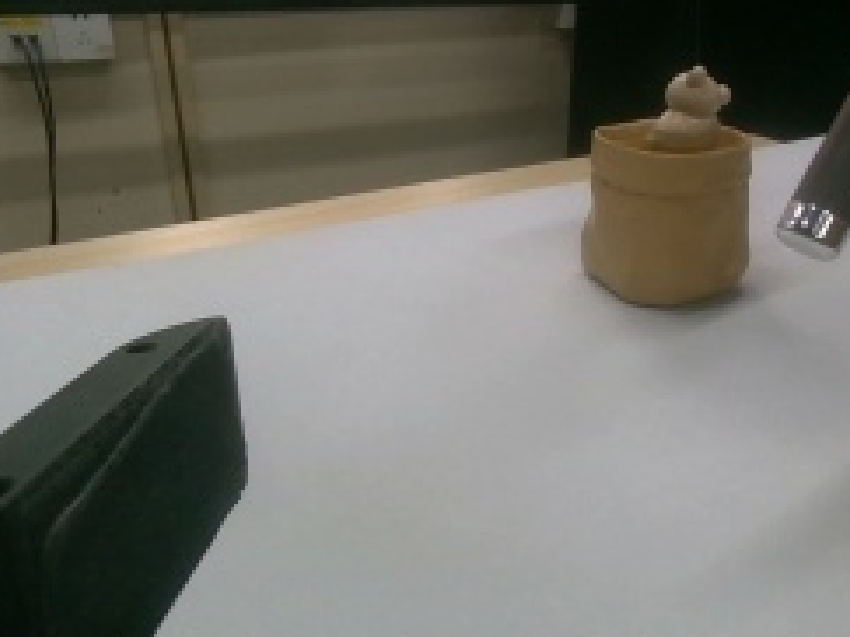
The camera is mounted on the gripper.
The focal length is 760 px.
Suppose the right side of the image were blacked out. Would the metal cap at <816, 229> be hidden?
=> Yes
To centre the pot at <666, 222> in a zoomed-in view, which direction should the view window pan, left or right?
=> Right
